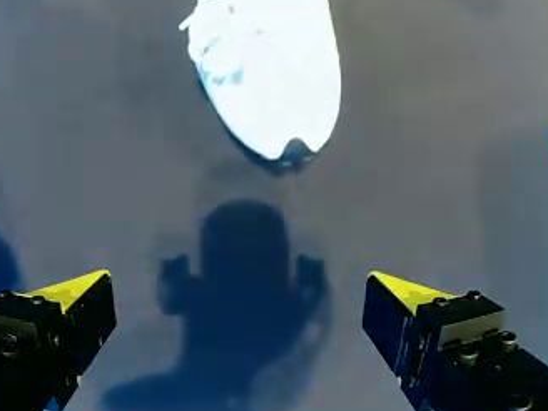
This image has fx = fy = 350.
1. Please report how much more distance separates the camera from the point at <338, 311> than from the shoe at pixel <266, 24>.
8.1 centimetres
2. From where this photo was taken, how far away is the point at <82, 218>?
26.3 centimetres
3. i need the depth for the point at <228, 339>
27.7 centimetres
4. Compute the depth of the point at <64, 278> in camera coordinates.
26.3 centimetres
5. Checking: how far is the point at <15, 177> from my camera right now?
25.6 centimetres
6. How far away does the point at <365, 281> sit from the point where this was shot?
28.5 centimetres
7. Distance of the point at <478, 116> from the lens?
29.0 centimetres
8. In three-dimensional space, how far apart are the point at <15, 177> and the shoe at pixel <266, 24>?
25.5 centimetres
